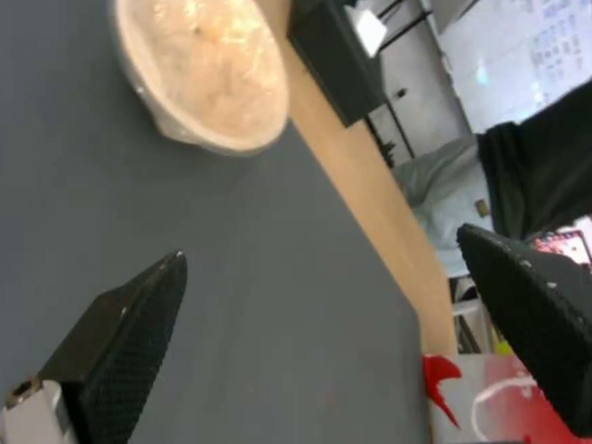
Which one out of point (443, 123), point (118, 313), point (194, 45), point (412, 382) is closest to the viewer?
point (118, 313)

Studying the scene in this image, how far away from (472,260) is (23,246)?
25.2cm

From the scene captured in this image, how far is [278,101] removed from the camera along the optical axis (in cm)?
38.3

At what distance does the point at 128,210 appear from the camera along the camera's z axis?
0.887 ft

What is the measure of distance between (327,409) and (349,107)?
42.3cm

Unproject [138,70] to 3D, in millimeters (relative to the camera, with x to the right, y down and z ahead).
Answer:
(-114, -83, 238)

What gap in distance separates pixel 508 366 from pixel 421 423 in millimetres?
176

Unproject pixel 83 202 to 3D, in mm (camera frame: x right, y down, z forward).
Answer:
(-158, -11, 243)

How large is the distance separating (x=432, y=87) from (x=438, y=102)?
0.113 metres

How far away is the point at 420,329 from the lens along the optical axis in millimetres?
768

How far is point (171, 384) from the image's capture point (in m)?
0.262

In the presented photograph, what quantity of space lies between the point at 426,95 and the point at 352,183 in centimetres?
255.0

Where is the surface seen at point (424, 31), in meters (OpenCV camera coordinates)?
(1.028, -1.141, 2.627)

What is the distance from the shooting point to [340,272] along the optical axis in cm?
53.4

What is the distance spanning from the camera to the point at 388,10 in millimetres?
2344

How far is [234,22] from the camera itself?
36.8cm

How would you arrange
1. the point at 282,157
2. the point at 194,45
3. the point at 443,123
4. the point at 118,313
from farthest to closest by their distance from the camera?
the point at 443,123
the point at 282,157
the point at 194,45
the point at 118,313

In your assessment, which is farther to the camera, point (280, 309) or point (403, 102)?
point (403, 102)

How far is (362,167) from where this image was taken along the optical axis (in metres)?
0.733

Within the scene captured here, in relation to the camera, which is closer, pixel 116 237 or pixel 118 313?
pixel 118 313

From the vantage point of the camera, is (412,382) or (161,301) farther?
(412,382)

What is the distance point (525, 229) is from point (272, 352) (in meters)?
1.136

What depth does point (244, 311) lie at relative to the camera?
0.346m
